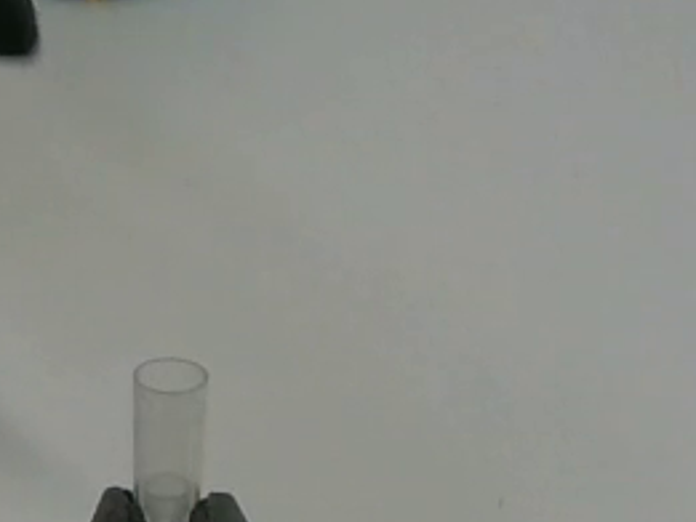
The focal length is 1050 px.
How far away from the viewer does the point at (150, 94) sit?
About 55.2 cm.
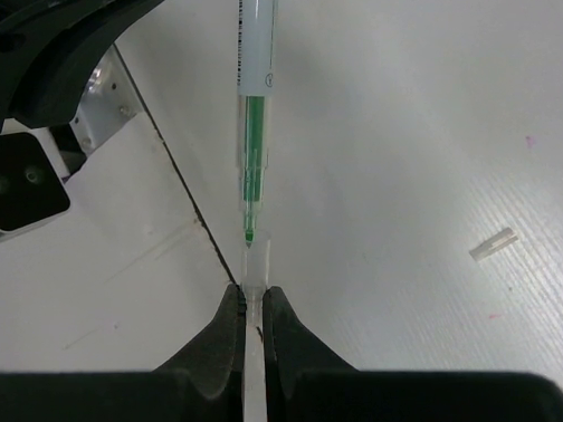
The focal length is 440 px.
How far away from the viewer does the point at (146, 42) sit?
About 43.9 cm.
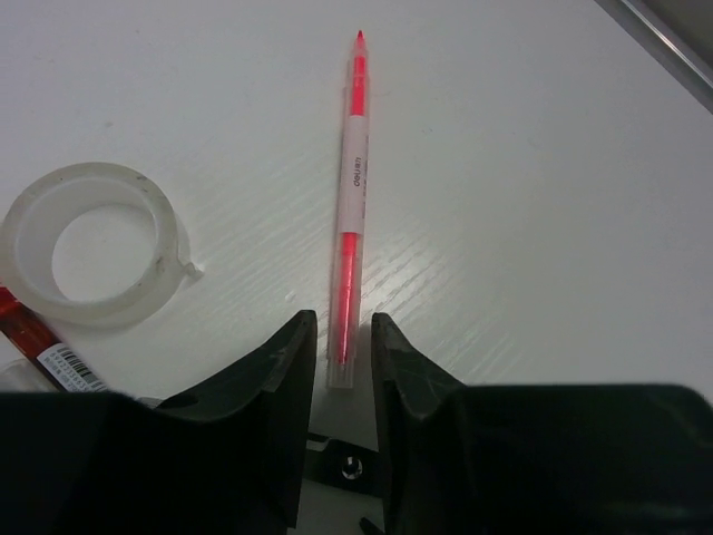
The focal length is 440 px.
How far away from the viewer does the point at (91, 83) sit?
About 16.1 cm.
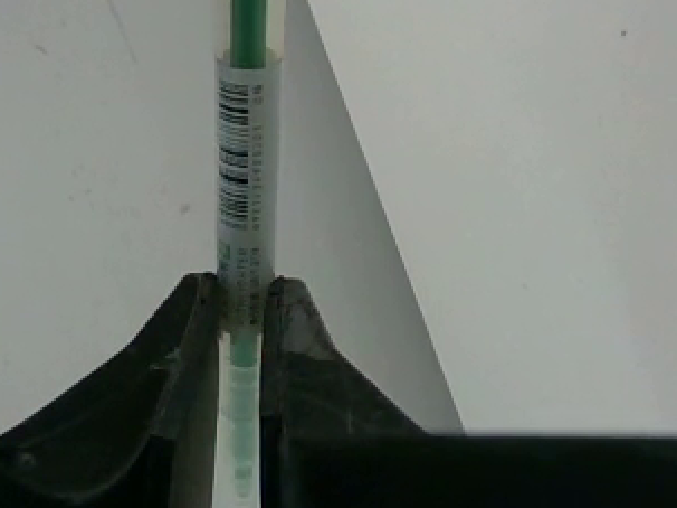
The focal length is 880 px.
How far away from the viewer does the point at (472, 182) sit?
About 47.3 cm.
